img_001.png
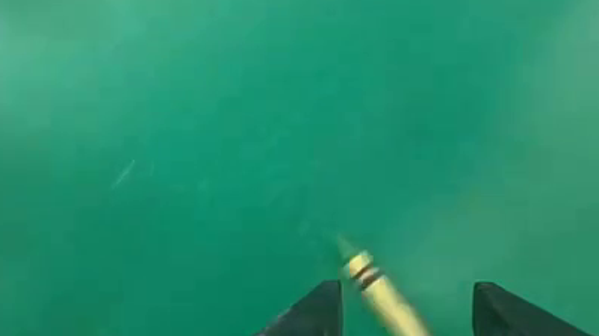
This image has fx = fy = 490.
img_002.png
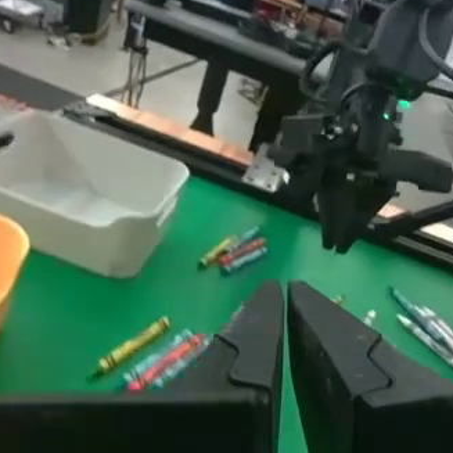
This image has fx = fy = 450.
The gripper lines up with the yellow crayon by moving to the left.
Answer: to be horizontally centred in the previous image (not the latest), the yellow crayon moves left.
